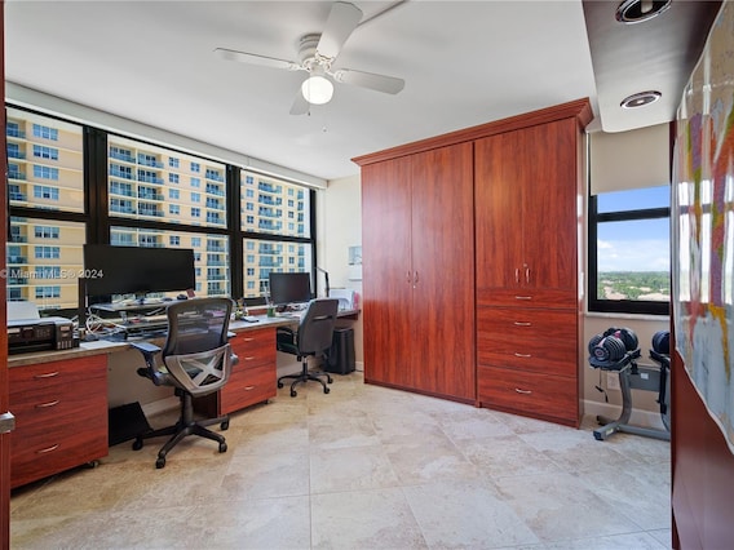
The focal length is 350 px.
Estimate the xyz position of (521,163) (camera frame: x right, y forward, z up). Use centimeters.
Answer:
(130, 307, 95)

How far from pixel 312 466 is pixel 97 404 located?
1.45m

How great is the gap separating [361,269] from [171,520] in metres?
3.30

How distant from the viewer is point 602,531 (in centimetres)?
177

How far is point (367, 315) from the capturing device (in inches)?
159

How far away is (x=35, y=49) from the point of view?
6.43ft

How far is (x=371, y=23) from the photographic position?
1864 millimetres

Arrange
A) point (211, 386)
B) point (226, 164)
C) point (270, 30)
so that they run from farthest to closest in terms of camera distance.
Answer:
point (226, 164) → point (211, 386) → point (270, 30)

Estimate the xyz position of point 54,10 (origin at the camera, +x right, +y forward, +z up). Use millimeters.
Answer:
(-1559, 1690, 1317)

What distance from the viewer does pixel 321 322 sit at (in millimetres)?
3746

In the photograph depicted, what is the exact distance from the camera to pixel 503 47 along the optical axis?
209 cm

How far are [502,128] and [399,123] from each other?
88cm

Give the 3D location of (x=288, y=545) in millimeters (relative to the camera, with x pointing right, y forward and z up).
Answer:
(-368, 1628, -1260)

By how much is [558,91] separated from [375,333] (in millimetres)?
2739

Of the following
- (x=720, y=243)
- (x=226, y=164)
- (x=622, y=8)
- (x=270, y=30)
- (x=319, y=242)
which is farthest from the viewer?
(x=319, y=242)

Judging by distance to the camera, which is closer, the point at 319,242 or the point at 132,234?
the point at 132,234

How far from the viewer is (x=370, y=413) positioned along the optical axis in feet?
10.4

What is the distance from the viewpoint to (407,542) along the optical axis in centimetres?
167

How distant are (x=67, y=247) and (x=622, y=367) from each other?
14.3 feet

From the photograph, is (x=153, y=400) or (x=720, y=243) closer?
(x=720, y=243)

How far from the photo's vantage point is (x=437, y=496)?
2.01 meters

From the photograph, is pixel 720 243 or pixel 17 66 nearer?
pixel 720 243

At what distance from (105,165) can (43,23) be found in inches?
50.8
